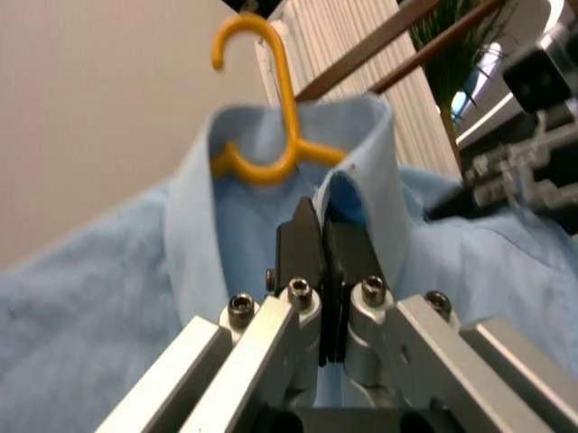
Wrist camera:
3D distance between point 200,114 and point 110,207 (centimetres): 37.2
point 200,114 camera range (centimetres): 86.8
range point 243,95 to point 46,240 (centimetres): 75.6
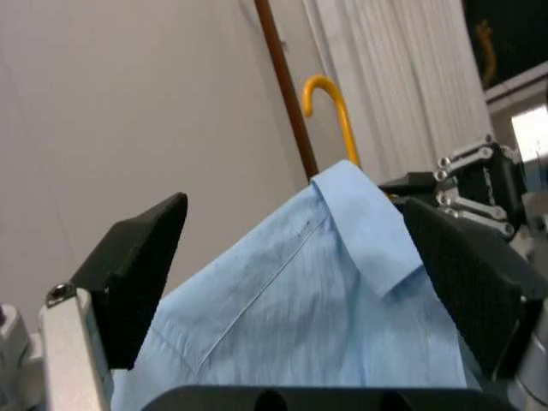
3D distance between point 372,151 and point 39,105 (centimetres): 116.4
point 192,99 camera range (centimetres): 81.6
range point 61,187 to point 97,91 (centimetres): 18.7
